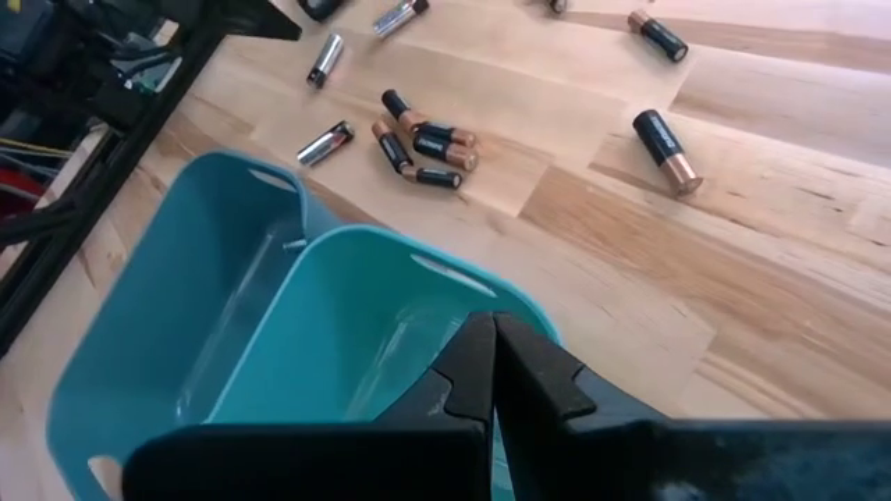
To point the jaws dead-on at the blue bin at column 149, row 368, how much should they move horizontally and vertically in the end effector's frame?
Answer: left 225 mm, down 132 mm
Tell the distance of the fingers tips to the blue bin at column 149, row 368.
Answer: approximately 311 mm
